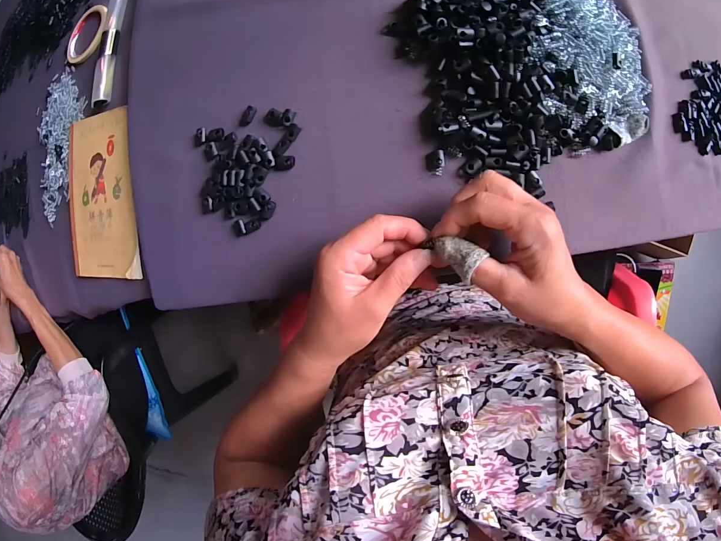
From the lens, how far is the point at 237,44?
29.4 cm

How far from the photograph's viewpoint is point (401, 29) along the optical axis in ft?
0.872

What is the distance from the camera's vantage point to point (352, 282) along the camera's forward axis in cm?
25.7

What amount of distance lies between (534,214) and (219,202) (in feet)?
0.893

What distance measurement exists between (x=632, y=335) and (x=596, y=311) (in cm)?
5.1

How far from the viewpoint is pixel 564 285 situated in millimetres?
221

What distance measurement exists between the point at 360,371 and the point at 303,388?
0.077 metres

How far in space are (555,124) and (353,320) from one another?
225mm

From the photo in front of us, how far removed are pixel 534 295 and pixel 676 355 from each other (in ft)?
0.629

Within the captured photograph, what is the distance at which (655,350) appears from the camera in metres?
0.240

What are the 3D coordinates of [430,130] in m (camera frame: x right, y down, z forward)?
(0.055, -0.117, 0.285)

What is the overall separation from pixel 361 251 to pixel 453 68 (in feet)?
0.544

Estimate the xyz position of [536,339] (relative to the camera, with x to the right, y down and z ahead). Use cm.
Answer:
(15.4, 6.3, 29.4)

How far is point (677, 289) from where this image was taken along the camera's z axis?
0.860 meters

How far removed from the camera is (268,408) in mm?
311

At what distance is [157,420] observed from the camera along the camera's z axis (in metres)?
0.680

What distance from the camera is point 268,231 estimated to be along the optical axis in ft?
1.070

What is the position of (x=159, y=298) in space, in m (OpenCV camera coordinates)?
(-0.228, 0.032, 0.365)
